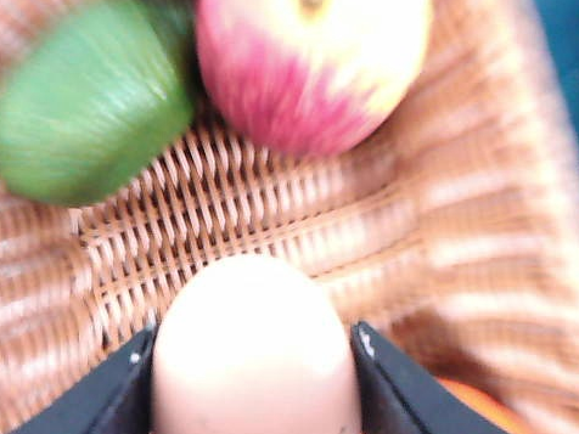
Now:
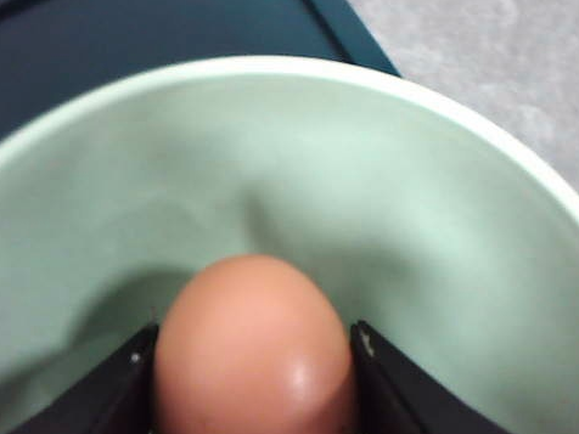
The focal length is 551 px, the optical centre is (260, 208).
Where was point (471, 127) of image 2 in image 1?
out of view
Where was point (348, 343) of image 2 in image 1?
on the gripper
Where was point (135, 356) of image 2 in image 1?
on the gripper
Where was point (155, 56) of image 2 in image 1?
out of view
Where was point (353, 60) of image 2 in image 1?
out of view
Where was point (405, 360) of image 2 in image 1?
on the gripper
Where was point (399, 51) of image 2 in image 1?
out of view
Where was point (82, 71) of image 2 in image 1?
out of view
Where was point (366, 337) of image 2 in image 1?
on the gripper
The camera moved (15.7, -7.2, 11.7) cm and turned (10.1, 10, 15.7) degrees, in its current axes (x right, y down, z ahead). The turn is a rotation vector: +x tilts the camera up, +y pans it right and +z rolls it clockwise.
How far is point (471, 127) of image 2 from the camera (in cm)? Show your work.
Same point in image 1: out of view, so can't triangulate
Depth ~ 10.1 cm
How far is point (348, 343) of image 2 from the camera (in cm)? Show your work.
Same point in image 1: it moves with the camera, so can't triangulate
Depth ~ 11.7 cm
